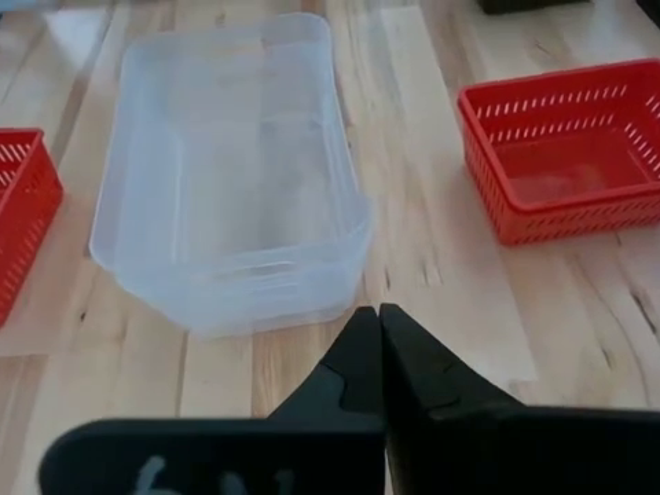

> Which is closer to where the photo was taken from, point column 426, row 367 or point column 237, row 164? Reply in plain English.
For point column 426, row 367 versus point column 237, row 164, closer to the camera is point column 426, row 367.
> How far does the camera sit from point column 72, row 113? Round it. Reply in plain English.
Point column 72, row 113 is at a depth of 43 cm.
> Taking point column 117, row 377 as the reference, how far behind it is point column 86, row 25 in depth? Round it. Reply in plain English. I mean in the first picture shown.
Along the viewing axis, point column 86, row 25 lies beyond point column 117, row 377 by 23 cm.
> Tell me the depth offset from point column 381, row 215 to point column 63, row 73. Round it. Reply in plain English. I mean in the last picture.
Taking point column 381, row 215 as the reference, point column 63, row 73 is farther away by 12 cm.
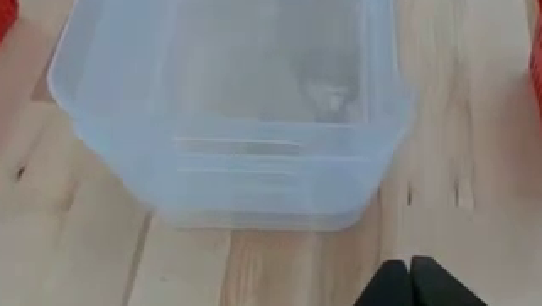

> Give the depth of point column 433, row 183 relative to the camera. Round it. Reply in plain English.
The distance between the lens and point column 433, row 183 is 30 cm.
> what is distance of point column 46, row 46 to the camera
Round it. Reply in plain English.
Point column 46, row 46 lies at roughly 37 cm from the camera.
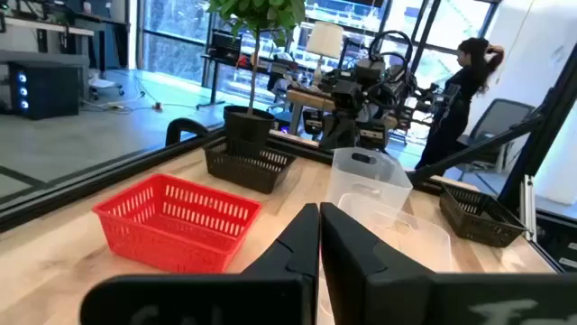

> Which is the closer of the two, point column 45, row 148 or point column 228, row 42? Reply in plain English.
In the comparison between point column 45, row 148 and point column 228, row 42, the closer to the camera is point column 45, row 148.
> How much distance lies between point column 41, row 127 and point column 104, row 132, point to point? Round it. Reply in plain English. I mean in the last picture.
The distance from point column 41, row 127 to point column 104, row 132 is 49 cm.
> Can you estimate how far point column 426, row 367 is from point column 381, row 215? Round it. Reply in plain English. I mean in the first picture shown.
Point column 426, row 367 lies at a distance from point column 381, row 215 of about 28 cm.
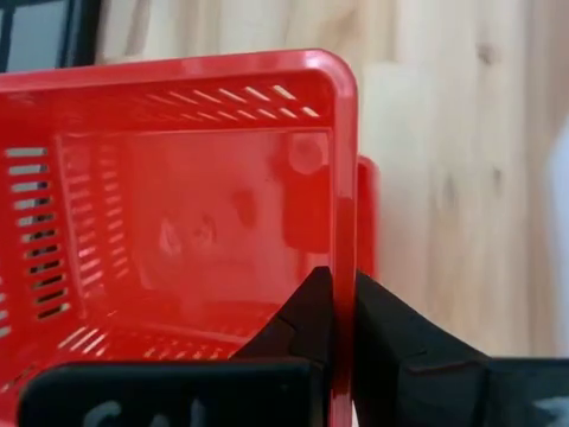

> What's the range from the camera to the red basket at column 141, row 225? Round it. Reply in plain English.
The distance from the camera to the red basket at column 141, row 225 is 19 cm.
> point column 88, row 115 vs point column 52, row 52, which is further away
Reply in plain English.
Out of point column 88, row 115 and point column 52, row 52, the one further from the camera is point column 52, row 52.
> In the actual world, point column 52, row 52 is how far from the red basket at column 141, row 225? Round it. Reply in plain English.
Point column 52, row 52 and the red basket at column 141, row 225 sit about 24 cm from each other.
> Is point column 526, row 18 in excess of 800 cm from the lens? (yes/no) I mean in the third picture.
no
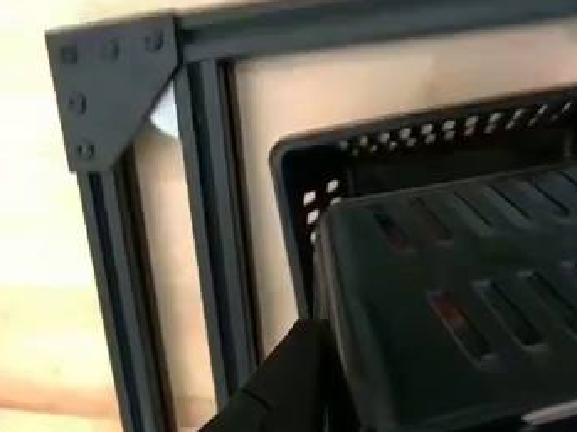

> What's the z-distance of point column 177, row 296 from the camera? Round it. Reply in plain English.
In this image, the depth of point column 177, row 296 is roughly 27 cm.
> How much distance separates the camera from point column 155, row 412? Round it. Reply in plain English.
The distance from the camera to point column 155, row 412 is 27 cm.
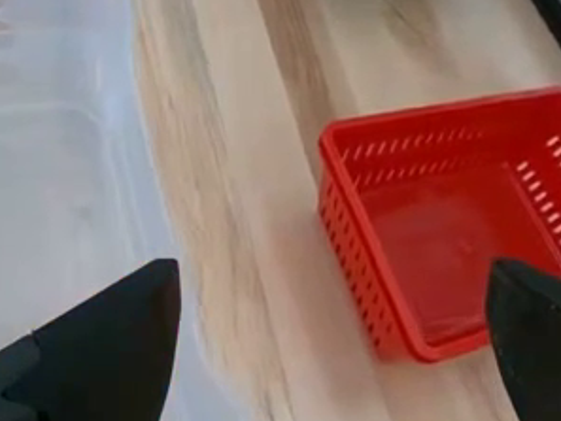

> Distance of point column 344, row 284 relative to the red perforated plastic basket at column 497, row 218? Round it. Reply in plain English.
The red perforated plastic basket at column 497, row 218 and point column 344, row 284 are 10 cm apart.
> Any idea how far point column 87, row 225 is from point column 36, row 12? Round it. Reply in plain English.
The real-world distance between point column 87, row 225 and point column 36, row 12 is approximately 10 cm.
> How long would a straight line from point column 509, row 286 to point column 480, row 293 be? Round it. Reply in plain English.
Between point column 509, row 286 and point column 480, row 293, the distance is 24 cm.
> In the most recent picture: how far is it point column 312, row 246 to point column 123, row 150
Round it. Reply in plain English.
Going straight from point column 312, row 246 to point column 123, row 150 covers 11 cm.
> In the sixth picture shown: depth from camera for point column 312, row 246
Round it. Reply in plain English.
The distance from the camera to point column 312, row 246 is 32 cm.
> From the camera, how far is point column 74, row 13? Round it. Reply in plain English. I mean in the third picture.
Point column 74, row 13 is at a depth of 326 cm.
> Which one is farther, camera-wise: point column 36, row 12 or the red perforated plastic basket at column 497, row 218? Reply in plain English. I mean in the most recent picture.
Between point column 36, row 12 and the red perforated plastic basket at column 497, row 218, the one lying at greater depth is the red perforated plastic basket at column 497, row 218.
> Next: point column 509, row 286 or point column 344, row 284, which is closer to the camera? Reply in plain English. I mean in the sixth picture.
Looking at point column 509, row 286 and point column 344, row 284, the camera sits closer to point column 509, row 286.
